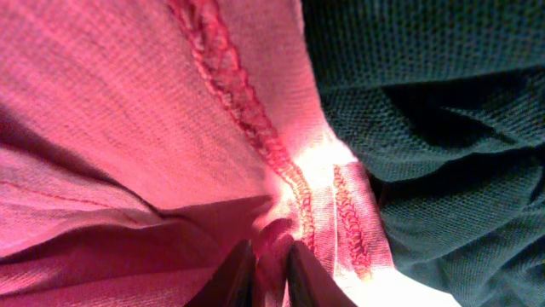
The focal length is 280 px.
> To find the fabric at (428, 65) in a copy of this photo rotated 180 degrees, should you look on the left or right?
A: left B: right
A
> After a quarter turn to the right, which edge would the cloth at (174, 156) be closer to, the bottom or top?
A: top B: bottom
A
